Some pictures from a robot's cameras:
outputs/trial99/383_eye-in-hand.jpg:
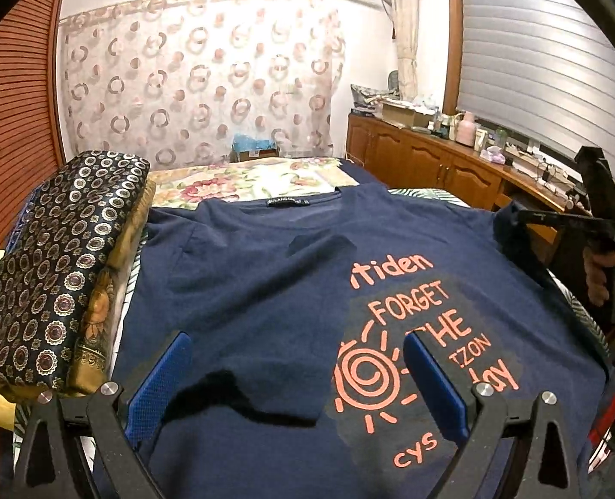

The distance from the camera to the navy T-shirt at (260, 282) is 8.5 inches.
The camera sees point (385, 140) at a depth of 71.2 inches.
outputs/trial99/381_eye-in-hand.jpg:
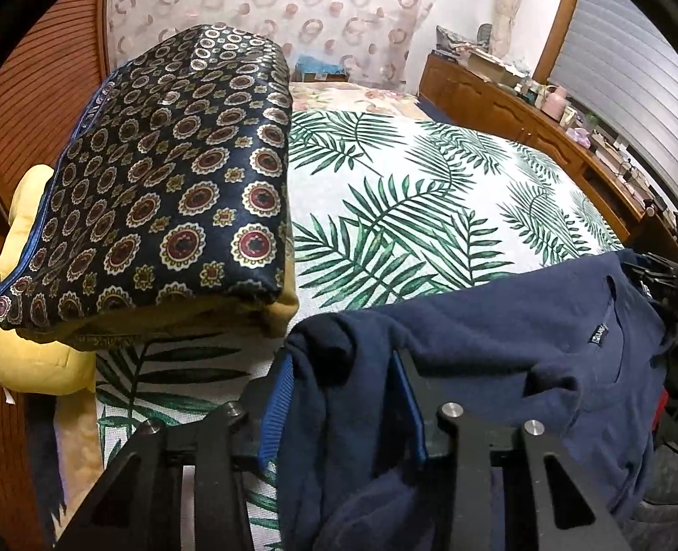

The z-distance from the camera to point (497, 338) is 5.4 inches.
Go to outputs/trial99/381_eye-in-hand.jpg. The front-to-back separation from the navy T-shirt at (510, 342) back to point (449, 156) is 5.3 inches.
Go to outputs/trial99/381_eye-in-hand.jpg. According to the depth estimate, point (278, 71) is 6.0 inches from the camera.
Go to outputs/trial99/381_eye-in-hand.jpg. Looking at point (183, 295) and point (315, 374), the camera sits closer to point (183, 295).
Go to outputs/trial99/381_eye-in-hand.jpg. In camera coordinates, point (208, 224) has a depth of 3.2 inches.
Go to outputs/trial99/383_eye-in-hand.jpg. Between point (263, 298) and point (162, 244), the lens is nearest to point (263, 298).
